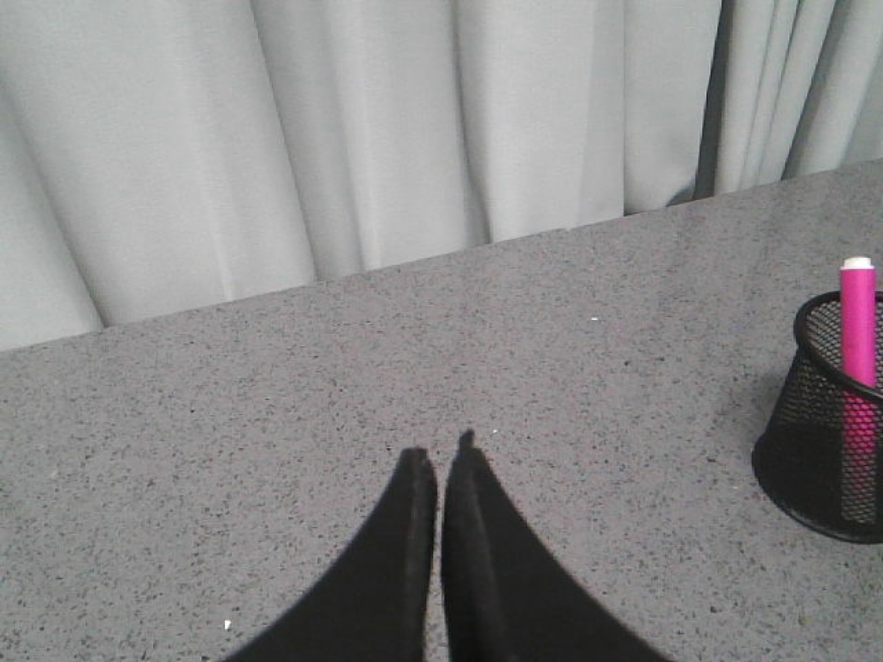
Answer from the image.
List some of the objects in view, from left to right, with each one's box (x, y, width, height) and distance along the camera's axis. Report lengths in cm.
1. white curtain: [0, 0, 883, 348], 46.0 cm
2. black mesh pen holder: [752, 292, 131, 251], 33.6 cm
3. pink marker: [840, 257, 37, 266], 33.5 cm

